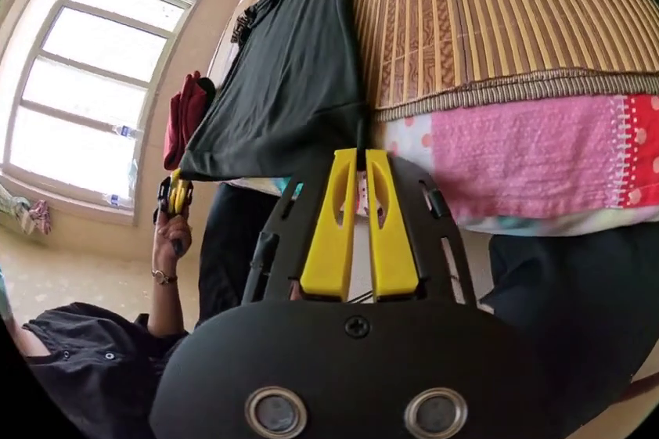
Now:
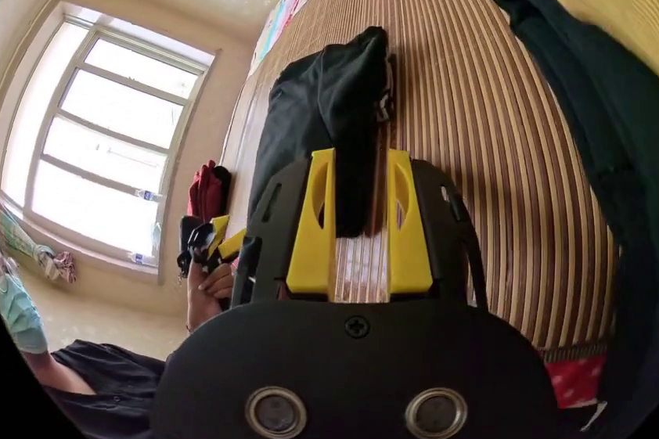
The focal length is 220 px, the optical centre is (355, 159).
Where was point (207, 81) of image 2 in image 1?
[193, 14]
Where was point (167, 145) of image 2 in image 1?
[147, 79]
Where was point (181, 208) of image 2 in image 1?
[159, 143]
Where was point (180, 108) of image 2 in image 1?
[163, 41]
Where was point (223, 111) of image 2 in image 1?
[209, 43]
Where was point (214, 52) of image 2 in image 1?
out of view
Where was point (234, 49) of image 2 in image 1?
out of view
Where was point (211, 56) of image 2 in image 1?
out of view
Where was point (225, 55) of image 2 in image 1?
out of view
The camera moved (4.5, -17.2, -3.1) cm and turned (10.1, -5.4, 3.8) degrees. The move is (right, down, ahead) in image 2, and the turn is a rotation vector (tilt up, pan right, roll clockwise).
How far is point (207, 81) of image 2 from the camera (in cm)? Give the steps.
Match in image 1: (193, 14)
Lens distortion: too large to triangulate
Depth by eye ≈ 153.1 cm
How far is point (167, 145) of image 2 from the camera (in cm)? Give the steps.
Match in image 1: (147, 79)
Lens distortion: too large to triangulate
Depth by eye ≈ 142.6 cm
